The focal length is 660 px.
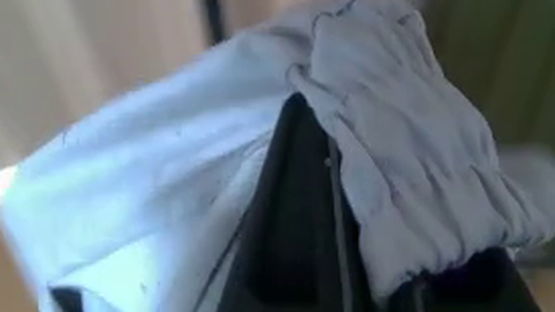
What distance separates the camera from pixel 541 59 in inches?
25.01

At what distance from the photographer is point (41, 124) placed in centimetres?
123.2

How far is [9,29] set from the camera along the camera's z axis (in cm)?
102.2

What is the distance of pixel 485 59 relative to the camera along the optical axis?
2.404ft

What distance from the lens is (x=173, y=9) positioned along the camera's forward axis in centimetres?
96.8

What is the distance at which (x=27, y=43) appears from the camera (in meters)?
1.055

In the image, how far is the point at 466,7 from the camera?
0.722m
